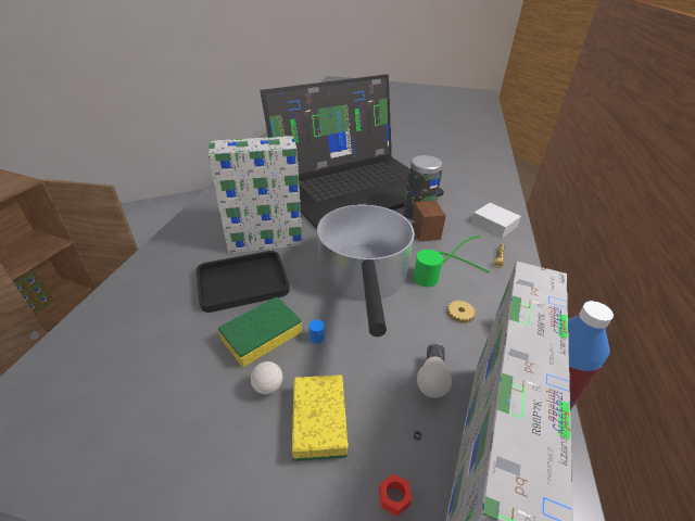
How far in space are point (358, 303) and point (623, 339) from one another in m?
0.730

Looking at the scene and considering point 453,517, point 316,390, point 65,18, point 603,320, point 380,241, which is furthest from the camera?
point 65,18

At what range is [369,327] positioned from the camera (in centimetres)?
48.0

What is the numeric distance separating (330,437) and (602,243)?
42.14 inches

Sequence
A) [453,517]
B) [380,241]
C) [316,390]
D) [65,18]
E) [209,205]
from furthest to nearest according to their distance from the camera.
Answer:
[65,18], [209,205], [380,241], [316,390], [453,517]

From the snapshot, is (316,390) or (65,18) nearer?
(316,390)

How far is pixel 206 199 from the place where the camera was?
945mm

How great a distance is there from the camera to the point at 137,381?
54.9cm

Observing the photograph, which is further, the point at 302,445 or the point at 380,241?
the point at 380,241

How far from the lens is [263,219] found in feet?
2.460

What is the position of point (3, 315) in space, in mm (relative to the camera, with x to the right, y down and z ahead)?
(-1089, 174, 1246)

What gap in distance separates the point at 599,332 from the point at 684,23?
37.49 inches

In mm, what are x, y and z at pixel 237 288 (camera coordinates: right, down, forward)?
(-196, 49, 699)

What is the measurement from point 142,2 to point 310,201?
81.34 inches

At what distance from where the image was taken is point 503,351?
351mm

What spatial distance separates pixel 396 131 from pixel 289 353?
96.4 cm

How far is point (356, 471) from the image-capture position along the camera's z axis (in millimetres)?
462

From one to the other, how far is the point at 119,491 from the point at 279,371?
0.215 m

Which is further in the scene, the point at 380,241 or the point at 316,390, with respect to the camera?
the point at 380,241

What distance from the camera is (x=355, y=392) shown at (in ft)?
1.785

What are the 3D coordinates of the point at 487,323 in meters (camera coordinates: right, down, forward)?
(0.231, 0.105, 0.650)

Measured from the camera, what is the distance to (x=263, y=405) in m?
0.525

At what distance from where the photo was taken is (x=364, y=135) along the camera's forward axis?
3.507 ft
